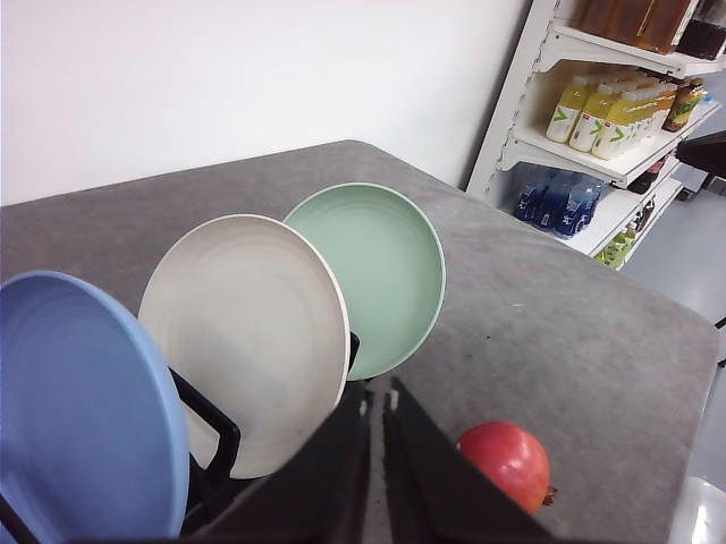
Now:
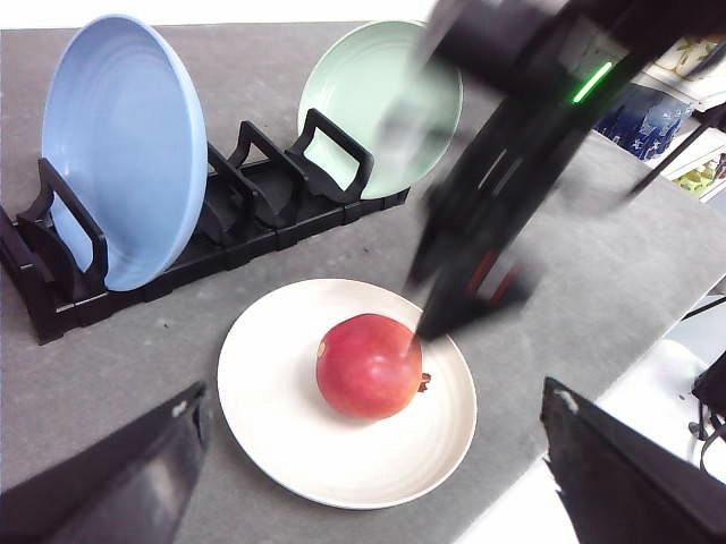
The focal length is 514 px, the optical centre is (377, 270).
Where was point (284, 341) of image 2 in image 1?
out of view
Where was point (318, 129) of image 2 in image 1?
hidden
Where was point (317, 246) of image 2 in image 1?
hidden
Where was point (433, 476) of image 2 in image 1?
out of view
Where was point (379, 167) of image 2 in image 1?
[359, 338]
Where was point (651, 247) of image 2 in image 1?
[639, 362]
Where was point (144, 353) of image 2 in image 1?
out of view
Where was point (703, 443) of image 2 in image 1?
out of view
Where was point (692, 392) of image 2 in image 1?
out of view
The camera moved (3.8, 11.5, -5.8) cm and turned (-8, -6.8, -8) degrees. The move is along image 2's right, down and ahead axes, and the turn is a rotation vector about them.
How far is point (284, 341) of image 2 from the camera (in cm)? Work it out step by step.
In image 1: out of view, so can't triangulate
Estimated depth ≈ 43.4 cm
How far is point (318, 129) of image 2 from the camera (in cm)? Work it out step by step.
In image 1: hidden, so can't triangulate
Estimated depth ≈ 60.2 cm
